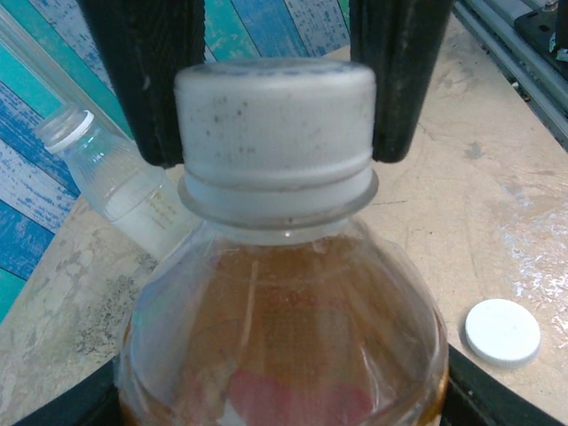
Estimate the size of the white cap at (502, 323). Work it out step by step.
True size ≈ 4.0 cm
Edge pixels: (502, 299), (502, 366)
Apparent size = 366 - 299 = 67 px
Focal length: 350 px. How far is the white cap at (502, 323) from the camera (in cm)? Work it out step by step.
Depth = focal length · true size / apparent size = 350 · 4.0 / 67 = 20.9 cm
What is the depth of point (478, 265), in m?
0.25
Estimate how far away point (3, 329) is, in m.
0.48
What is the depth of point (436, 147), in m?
0.34
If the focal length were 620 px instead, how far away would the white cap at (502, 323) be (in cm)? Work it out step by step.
Depth = focal length · true size / apparent size = 620 · 4.0 / 67 = 37.0 cm
